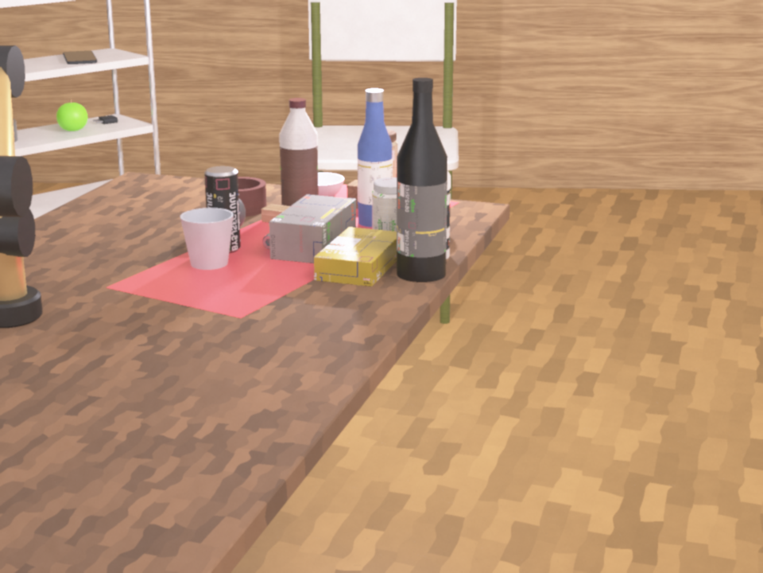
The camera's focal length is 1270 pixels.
**What's the depth to the bottle near 421,193?
A) 2 feet
B) 6 feet
C) 4 feet
D) 10 feet**
B

**depth of the box near 310,227
A) 19 feet
B) 11 feet
C) 6 feet**
C

**Depth of the spot at 319,356 from the viewer?
A) 1 foot
B) 5 feet
C) 2 feet
D) 4 feet**
B

